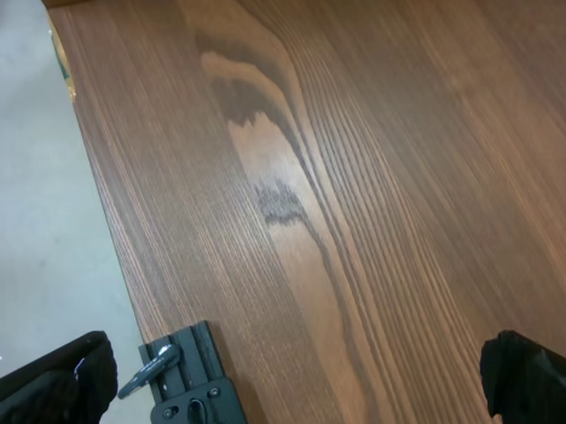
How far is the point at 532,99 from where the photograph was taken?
18.53 inches

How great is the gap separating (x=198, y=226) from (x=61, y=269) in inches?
5.72

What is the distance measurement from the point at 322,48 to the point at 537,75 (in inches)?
11.01

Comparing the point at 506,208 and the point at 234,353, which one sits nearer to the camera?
the point at 234,353

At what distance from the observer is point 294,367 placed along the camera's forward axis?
36.1cm

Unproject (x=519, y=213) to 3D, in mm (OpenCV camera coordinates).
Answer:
(264, 1, 421)

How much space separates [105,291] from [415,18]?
49.1 centimetres

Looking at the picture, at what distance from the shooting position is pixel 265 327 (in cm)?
37.1

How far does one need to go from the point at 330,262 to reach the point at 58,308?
0.886ft

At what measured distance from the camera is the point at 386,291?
1.268 ft

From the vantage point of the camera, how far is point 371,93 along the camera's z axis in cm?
45.9

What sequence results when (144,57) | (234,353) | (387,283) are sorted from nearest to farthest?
(234,353) < (387,283) < (144,57)

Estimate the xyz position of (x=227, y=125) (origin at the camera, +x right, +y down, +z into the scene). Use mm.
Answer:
(-60, -96, 437)

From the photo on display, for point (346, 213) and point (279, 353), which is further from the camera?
point (346, 213)

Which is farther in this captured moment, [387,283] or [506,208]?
[506,208]

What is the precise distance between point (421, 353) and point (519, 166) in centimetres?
24.7

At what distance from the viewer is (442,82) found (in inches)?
18.51

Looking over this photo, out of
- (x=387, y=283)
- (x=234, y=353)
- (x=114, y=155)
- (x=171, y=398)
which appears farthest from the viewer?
(x=114, y=155)

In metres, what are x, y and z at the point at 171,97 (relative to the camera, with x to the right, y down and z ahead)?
(-0.124, -0.128, 0.444)

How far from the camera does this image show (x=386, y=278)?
0.390 m

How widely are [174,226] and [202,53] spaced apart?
0.692ft

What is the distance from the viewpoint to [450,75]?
47.5 cm

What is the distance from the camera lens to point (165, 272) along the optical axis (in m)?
0.383
